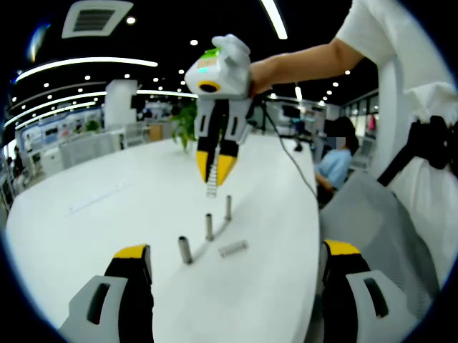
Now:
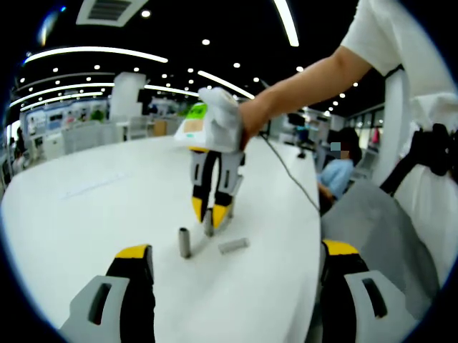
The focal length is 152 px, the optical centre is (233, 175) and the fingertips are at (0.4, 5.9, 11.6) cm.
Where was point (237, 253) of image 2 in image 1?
[237, 256]
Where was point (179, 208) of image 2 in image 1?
[179, 214]
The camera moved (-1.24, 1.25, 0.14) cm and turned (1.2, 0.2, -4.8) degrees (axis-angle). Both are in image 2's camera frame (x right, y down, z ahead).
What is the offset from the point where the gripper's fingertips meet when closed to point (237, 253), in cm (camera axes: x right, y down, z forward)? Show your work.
In image 1: (237, 256)
Lens distortion: small
Without the rotation = (237, 256) rotated by (-1.2, -0.2, 4.8) degrees = (230, 260)
Shift in x = 230 - 237 = -7 px, too small to triangulate
Depth ≈ 22.9 cm
Right of the camera ≈ 0.6 cm
Down from the camera ≈ 13.0 cm
From the fingertips = (right, down, depth) - fingertips = (0.6, 13.0, 22.9) - (0.4, 5.9, 11.6) = (0.2, 7.1, 11.3) cm
Between the fingers? no
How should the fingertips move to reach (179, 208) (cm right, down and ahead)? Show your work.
In image 1: (179, 214)
Lens distortion: small
Without the rotation = (179, 214) rotated by (-1.2, -0.2, 4.8) degrees = (175, 213)
Shift in y = 213 - 208 = 5 px, too small to triangulate
Depth ≈ 32.3 cm
Right of the camera ≈ -12.1 cm
Down from the camera ≈ 7.5 cm
From the fingertips = (right, down, depth) - fingertips = (-12.1, 7.5, 32.3) - (0.4, 5.9, 11.6) = (-12.5, 1.6, 20.7) cm
Between the fingers? no
